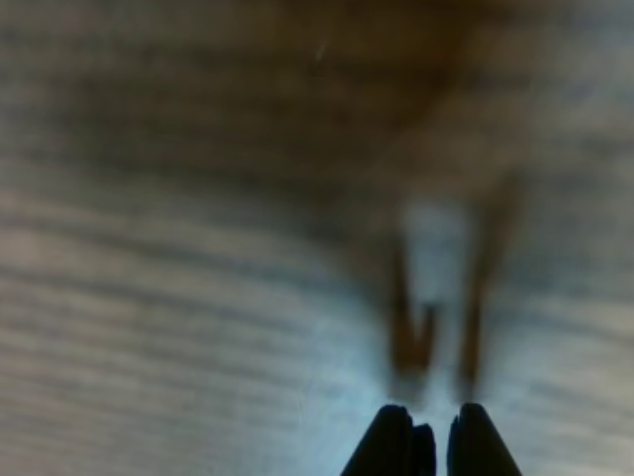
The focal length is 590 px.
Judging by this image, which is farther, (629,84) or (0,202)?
(0,202)

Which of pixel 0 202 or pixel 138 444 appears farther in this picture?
pixel 138 444

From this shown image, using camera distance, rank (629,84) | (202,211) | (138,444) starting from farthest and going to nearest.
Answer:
(138,444) > (202,211) > (629,84)

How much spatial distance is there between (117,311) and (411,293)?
0.047 m

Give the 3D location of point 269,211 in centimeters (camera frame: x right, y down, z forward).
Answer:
(-0.6, -0.4, 8.5)

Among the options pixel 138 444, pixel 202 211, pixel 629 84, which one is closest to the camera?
pixel 629 84

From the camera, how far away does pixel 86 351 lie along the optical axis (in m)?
0.106

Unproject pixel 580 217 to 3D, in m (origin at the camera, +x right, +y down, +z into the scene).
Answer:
(0.036, -0.003, 0.077)

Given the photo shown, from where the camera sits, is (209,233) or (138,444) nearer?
(209,233)

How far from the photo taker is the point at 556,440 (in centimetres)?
10.1

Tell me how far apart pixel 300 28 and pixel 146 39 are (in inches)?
0.75

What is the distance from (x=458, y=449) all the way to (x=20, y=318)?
0.074m

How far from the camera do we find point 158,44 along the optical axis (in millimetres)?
75

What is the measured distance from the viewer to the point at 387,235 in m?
0.084

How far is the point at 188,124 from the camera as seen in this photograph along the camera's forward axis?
8.0 cm

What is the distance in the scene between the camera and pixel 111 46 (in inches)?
3.00

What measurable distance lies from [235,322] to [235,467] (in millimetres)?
37

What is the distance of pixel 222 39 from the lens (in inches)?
2.88

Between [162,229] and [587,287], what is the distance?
0.206ft

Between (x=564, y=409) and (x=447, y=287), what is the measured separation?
33 millimetres

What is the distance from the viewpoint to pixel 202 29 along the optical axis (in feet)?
0.240

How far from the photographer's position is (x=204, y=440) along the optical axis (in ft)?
0.377

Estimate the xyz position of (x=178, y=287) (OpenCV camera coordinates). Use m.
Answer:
(-0.021, 0.008, 0.096)
